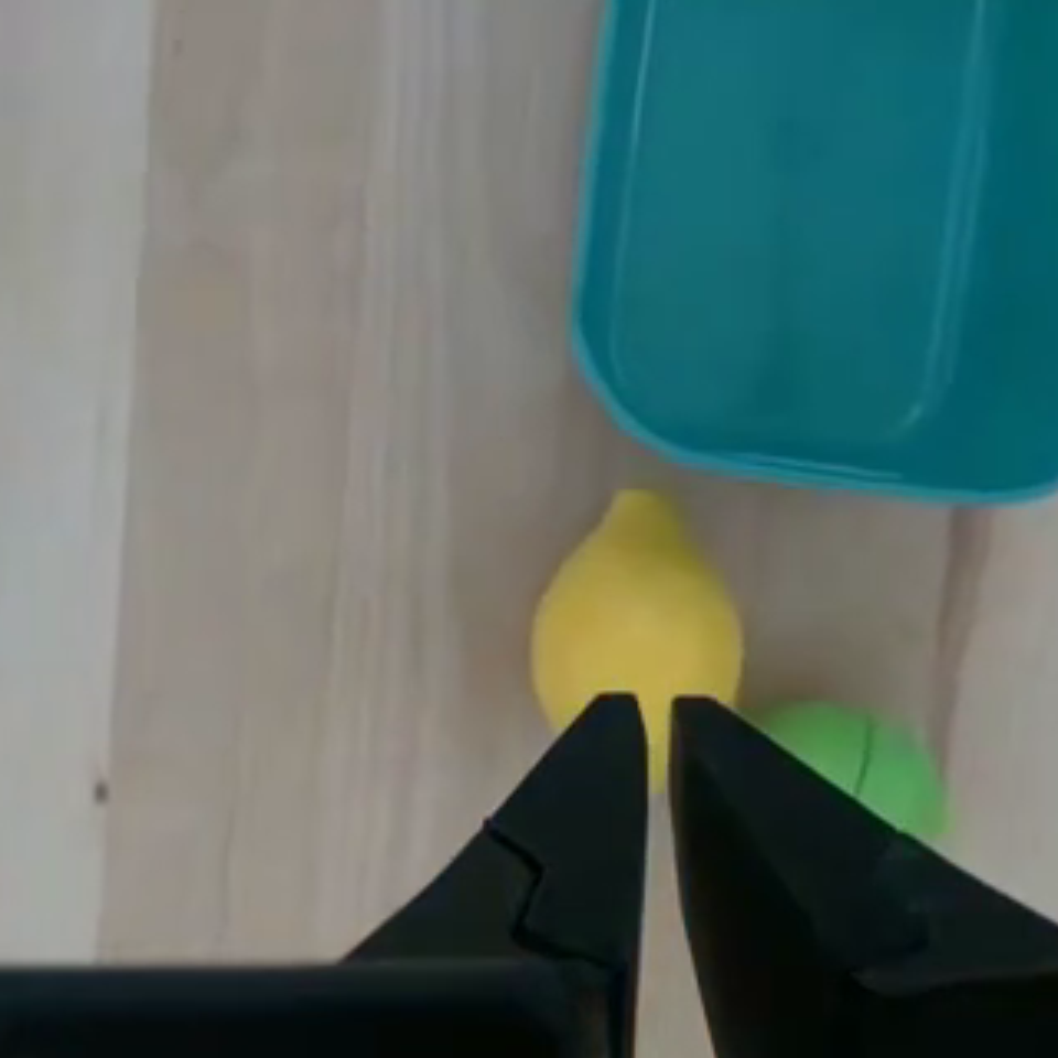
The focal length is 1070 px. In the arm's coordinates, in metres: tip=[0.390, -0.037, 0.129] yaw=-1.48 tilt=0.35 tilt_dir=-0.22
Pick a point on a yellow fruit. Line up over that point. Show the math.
Yellow fruit: at (636, 606)
Spot straight below the gripper: (561, 655)
Offset right in the picture ≈ 0.014 m
Offset up in the picture ≈ 0.010 m
Picture right, in the arm's axes = (cos(yaw), sin(yaw)) = (cos(-1.48), sin(-1.48)) = (0.091, -0.996)
Picture up, in the arm's axes = (-sin(yaw), cos(yaw)) = (0.996, 0.091)
Move = offset right × picture right + offset up × picture up = 0.014 × (0.091, -0.996) + 0.010 × (0.996, 0.091) = (0.011, -0.013) m
Target = tip + move = (0.390, -0.037) + (0.011, -0.013) = (0.401, -0.050) m
Distance to move = √(0.011² + (-0.013)²) = 0.017 m
Lined up before moving (within 0.02 m)? 0.017 < 0.02, so yes
